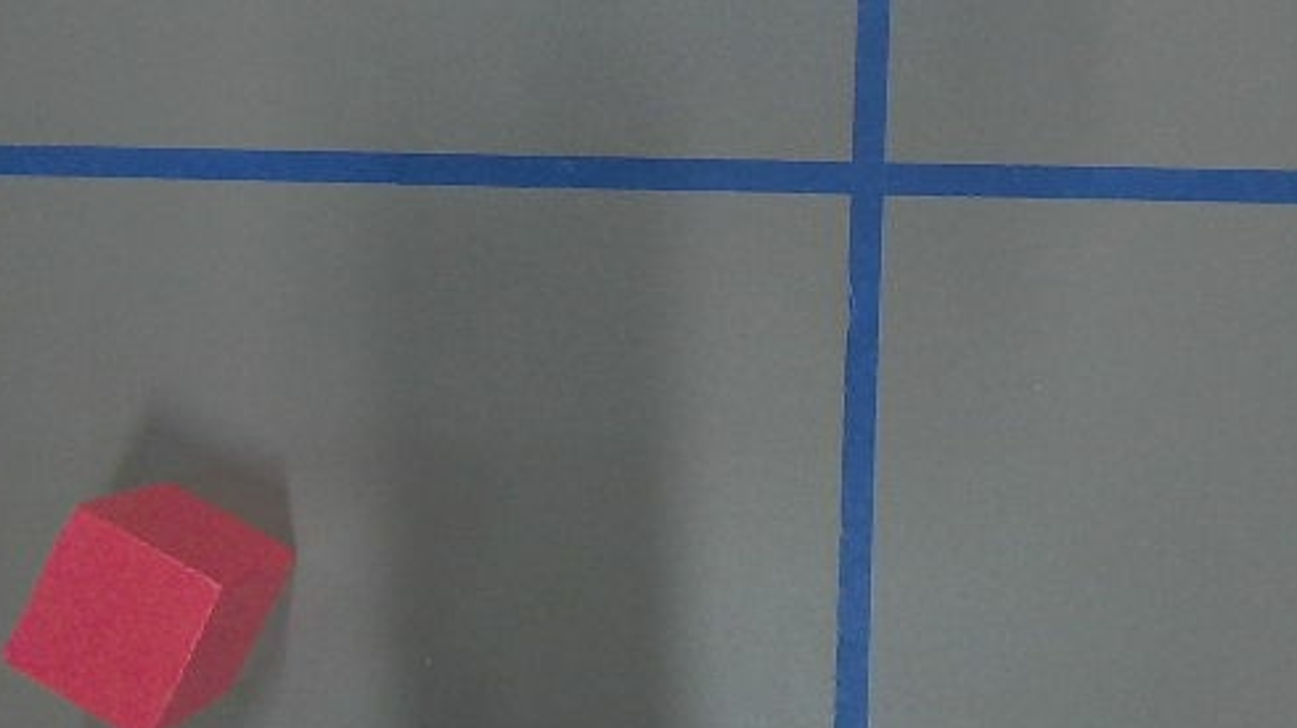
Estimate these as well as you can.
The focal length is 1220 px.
how wide would u say the red block located at (154,594) is
Give it in millimetres.
Answer: Approximately 66 mm
Compute the depth of the red block located at (154,594) in camera coordinates. Give it in millimetres.
Answer: Approximately 341 mm
